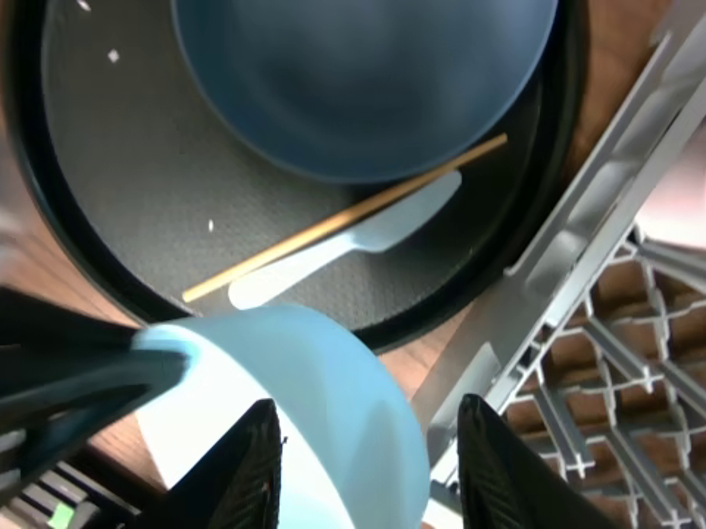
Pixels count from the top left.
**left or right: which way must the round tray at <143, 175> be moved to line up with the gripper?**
right

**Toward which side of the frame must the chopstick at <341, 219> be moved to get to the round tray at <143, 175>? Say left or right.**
left

